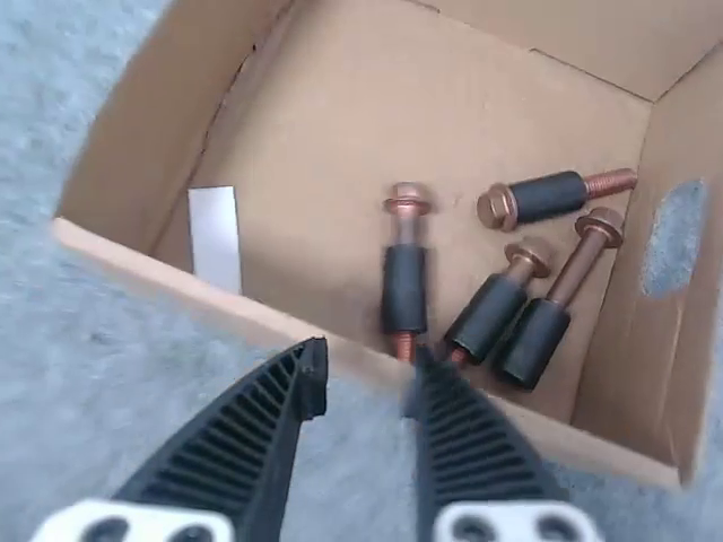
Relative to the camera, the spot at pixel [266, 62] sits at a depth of 23.1cm.
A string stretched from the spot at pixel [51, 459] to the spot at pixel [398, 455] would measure 12.6cm.
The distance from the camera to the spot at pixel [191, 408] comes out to 19.3cm.
